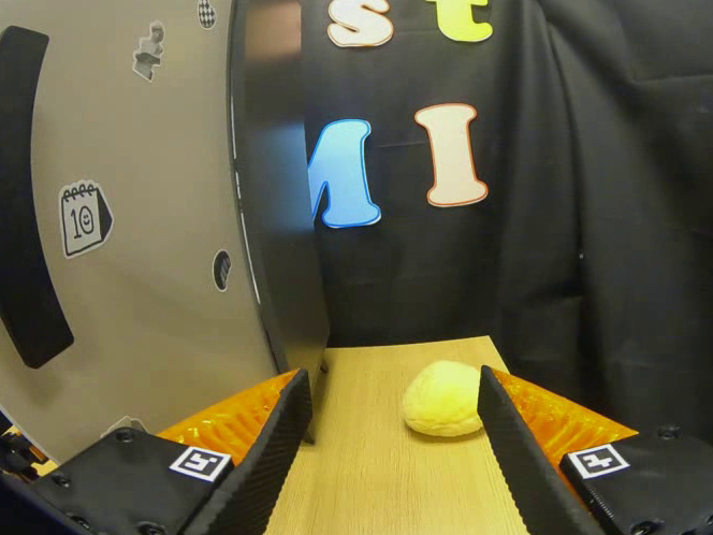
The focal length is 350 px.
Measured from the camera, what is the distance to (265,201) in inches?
16.19

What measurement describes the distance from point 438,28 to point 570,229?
0.746 meters

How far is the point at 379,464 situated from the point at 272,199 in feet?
1.539

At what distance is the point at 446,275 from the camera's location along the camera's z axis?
0.909m

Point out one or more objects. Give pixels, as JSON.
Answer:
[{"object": "table", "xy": [391, 504]}, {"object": "door", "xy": [133, 192]}, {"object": "long dark handle", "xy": [15, 192]}]

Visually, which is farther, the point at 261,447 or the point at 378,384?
the point at 378,384

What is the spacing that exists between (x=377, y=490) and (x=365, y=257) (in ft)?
2.088

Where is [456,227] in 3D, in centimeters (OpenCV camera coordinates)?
(26.4, -11.8, 87.3)

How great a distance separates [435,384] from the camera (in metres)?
0.485

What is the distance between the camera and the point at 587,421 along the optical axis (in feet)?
0.286

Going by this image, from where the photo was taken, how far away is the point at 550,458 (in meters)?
0.075

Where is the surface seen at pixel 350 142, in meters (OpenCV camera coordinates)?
(-0.020, -0.351, 0.806)

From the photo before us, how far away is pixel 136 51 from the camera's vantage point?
153mm

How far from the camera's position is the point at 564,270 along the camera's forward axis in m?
0.799

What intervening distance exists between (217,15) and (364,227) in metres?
0.673

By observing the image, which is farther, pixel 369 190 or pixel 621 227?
pixel 369 190

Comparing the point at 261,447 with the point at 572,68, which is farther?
the point at 572,68

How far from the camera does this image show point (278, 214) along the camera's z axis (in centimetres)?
46.0
